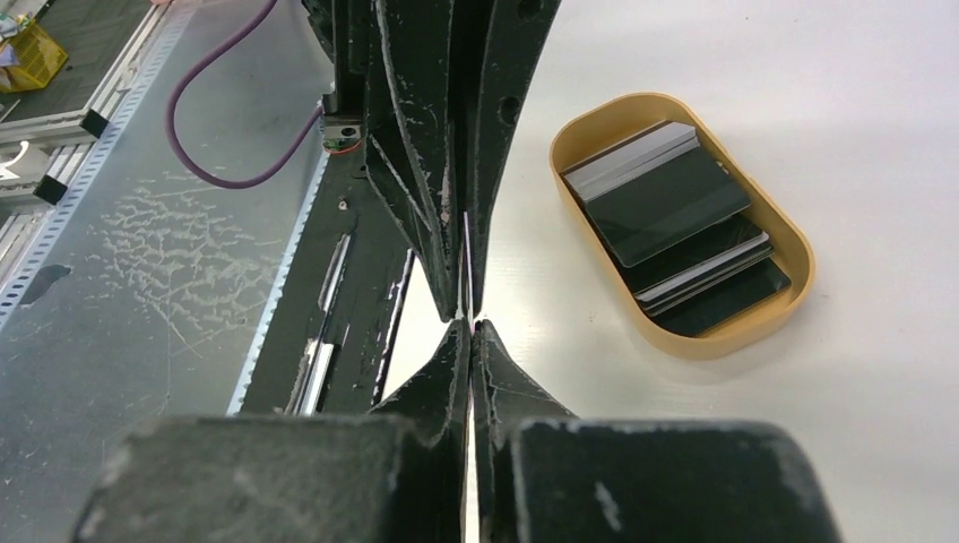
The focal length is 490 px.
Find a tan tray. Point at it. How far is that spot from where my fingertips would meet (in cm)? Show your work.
Where the fingertips would meet: at (471, 328), depth ≈ 15.0 cm
Tan tray: at (618, 119), depth ≈ 35.9 cm
Ahead = object depth - fingertip depth = 35.9 - 15.0 = 20.9 cm
Right of the fingertips ≈ 10.5 cm
Down from the fingertips ≈ -13.0 cm
Total distance = sqrt(ahead^2 + right^2 + down^2) = sqrt(20.9^2 + 10.5^2 + (-13.0)^2) = 26.8 cm
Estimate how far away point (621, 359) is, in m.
0.311
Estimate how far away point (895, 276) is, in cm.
28.5
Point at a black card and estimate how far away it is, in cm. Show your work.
Position in the image: (684, 195)
Edge pixels: (602, 238), (726, 174)
Size in pixels = sqrt((726 - 602)^2 + (238 - 174)^2) = 140 px
Real size ≈ 8.6 cm
Depth = focal length * real size / size in pixels = 490 * 8.6 / 140 = 30.1 cm
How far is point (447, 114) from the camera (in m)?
0.159
